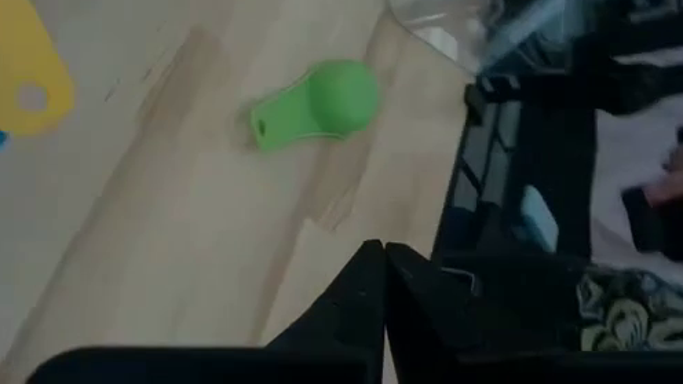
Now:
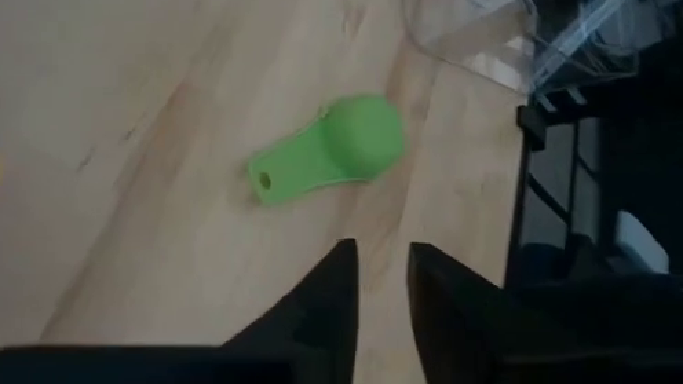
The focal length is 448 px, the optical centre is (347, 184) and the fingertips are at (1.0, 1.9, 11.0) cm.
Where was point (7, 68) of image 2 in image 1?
[48, 2]
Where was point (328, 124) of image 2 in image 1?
[315, 83]
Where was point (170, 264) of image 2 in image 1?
[179, 196]
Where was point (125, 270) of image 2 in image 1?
[142, 199]
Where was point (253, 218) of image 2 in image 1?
[248, 161]
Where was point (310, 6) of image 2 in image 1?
out of view
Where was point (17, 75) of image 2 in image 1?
[56, 9]
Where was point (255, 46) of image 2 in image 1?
[258, 3]
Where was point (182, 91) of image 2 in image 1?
[195, 36]
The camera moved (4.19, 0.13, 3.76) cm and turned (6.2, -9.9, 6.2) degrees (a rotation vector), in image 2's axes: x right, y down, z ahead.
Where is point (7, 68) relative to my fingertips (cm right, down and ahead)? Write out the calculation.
Match in image 1: (48, 2)
Lens distortion: small
Without the rotation = (48, 2) rotated by (-6.2, 9.9, -6.2) degrees = (144, 95)
Parallax in x = 144 - 7 = 137 px
Pixels from centre = 144 - 347 = -203 px
Depth = (focal length * move right - pixels from centre * move ahead) / parallax = (448 * 4.19 - (-203) * 3.76) / 137 = (1877.12 - (-763.28)) / 137 = 2640.4 / 137 = 19.3 cm
Right of the camera ~ -14.9 cm
Down from the camera ~ -5.1 cm
From the fingertips = (right, down, depth) - fingertips = (-14.9, -5.1, 19.3) - (1.0, 1.9, 11.0) = (-15.9, -7.0, 8.3) cm
Between the fingers? no
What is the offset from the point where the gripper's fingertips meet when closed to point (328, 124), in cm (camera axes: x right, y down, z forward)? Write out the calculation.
Match in image 1: (315, 83)
Lens distortion: small
Without the rotation = (315, 83) rotated by (-6.2, 9.9, -6.2) degrees = (384, 133)
Parallax in x = 384 - 328 = 56 px
Pixels from centre = 384 - 347 = 37 px
Depth = (focal length * move right - pixels from centre * move ahead) / parallax = (448 * 4.19 - 37 * 3.76) / 56 = (1877.12 - 139.12) / 56 = 1738 / 56 = 31.0 cm
Right of the camera = (x - centre x) * depth / focal length = (328 - 347) * 31.0 / 448 = -1.3 cm
Down from the camera = (y - centre y) * depth / focal length = (124 - 184) * 31.0 / 448 = -4.2 cm
From the fingertips = (right, down, depth) - fingertips = (-1.3, -4.2, 31.0) - (1.0, 1.9, 11.0) = (-2.3, -6.1, 20.0) cm
Between the fingers? no
